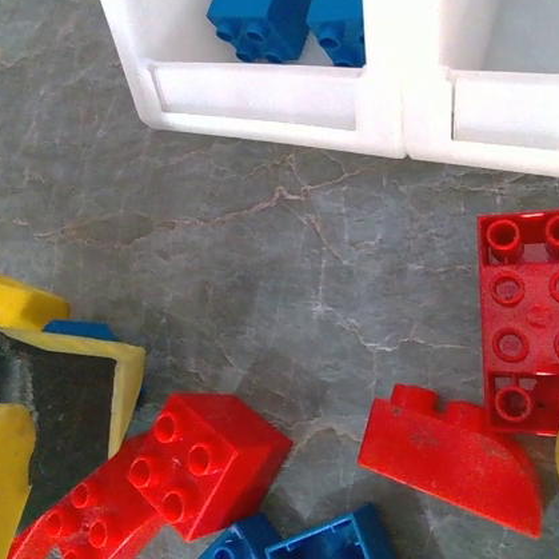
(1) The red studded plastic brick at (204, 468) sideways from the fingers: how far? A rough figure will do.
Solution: 3cm to the left, approximately.
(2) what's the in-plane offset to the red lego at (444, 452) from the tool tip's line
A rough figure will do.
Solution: Move the gripper 4cm to the right and 4cm down.
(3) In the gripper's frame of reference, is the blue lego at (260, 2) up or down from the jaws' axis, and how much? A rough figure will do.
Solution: Just 7cm up.
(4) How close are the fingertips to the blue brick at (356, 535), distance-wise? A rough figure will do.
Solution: Something like 8cm.
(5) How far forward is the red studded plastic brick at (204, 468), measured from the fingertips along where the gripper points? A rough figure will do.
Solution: 4cm or so.
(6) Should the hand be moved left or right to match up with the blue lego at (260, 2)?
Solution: Left, that's it.
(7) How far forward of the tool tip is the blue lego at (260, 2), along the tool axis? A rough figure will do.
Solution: Approximately 16cm.
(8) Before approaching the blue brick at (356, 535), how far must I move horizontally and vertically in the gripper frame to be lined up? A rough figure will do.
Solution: Aligning the claw with the blue brick at (356, 535) in the gripper's own frame takes 2cm to the right and 7cm down.
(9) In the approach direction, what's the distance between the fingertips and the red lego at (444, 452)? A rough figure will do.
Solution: Roughly 3cm ahead of the tips.
